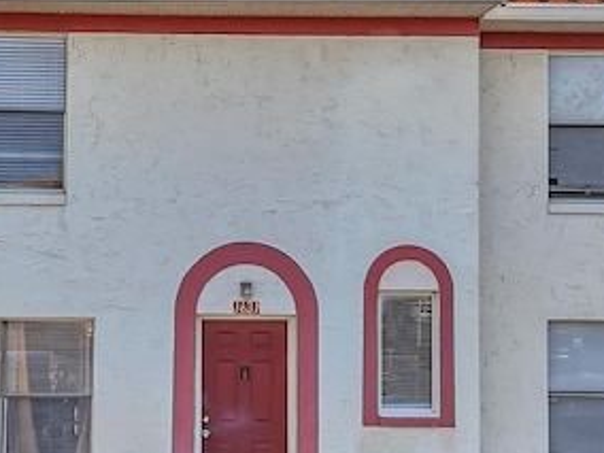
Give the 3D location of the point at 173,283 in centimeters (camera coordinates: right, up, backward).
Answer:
(-135, -60, -871)

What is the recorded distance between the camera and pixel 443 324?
9032 mm

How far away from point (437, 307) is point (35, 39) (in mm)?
5109

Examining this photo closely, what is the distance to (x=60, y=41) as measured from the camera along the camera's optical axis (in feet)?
28.7

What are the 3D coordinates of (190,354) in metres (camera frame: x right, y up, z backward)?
(-1.17, -1.33, -8.73)

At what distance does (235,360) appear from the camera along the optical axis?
29.6 ft

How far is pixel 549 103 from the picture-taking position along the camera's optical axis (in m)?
10.0

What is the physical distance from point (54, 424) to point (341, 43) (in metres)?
5.03

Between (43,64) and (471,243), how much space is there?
16.0 feet

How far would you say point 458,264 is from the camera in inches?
357

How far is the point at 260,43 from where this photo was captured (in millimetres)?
8924

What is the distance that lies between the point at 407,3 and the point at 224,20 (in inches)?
73.9

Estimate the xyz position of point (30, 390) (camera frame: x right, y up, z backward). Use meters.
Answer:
(-2.85, -1.73, -8.61)

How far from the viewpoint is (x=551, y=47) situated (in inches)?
392

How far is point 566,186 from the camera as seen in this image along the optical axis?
33.0 feet

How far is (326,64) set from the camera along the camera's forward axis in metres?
9.01

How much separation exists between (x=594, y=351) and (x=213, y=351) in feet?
14.3

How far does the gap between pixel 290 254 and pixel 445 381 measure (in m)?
2.06
